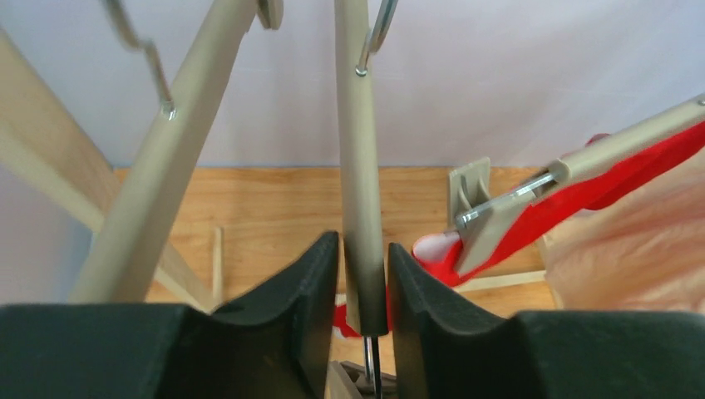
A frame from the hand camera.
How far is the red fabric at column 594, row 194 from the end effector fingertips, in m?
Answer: 0.206m
